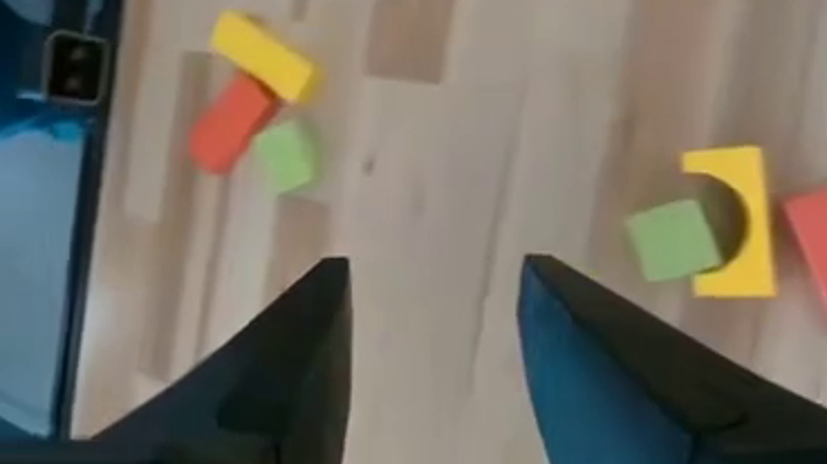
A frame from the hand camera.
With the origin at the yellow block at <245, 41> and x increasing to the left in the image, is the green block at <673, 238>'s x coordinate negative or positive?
negative
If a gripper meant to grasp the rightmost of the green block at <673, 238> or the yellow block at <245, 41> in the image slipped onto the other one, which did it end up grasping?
the yellow block
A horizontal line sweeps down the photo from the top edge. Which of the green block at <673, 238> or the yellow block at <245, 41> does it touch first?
the yellow block
